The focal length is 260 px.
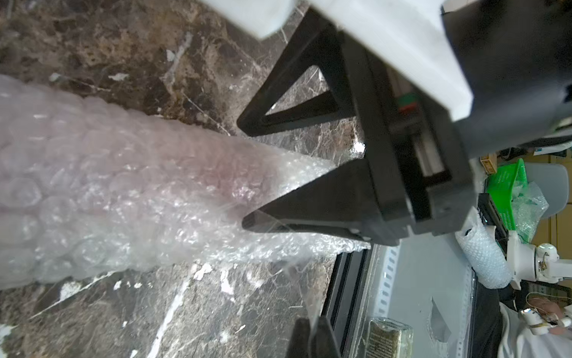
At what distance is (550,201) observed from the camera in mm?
1040

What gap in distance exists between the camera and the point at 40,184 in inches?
3.75

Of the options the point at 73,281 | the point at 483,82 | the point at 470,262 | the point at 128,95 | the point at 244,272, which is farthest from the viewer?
the point at 470,262

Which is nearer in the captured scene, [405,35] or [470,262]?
[405,35]

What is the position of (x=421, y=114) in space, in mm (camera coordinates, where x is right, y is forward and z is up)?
(45, 80, 20)

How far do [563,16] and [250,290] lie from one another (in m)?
0.228

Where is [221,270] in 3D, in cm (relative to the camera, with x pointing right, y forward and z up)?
(-4.8, 20.0, -6.6)

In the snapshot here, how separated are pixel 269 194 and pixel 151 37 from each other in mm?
125

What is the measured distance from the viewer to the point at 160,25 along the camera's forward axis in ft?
0.601

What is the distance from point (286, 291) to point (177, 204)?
0.508 feet

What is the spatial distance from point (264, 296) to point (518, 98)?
0.211 metres

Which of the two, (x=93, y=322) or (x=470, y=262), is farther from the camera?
(x=470, y=262)

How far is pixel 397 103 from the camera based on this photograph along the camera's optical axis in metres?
0.085

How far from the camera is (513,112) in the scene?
0.082 m

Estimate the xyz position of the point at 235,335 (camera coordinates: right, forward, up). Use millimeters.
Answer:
(-39, 205, -116)

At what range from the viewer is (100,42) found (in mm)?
163

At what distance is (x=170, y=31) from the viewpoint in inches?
7.38

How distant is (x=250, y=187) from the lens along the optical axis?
0.491ft

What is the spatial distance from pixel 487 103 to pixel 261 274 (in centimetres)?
19.4

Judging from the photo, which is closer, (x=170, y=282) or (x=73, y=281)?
(x=73, y=281)

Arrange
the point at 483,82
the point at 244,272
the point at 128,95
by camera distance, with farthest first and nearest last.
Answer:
1. the point at 244,272
2. the point at 128,95
3. the point at 483,82

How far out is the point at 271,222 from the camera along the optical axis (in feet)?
0.398

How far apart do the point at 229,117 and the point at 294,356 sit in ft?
0.569
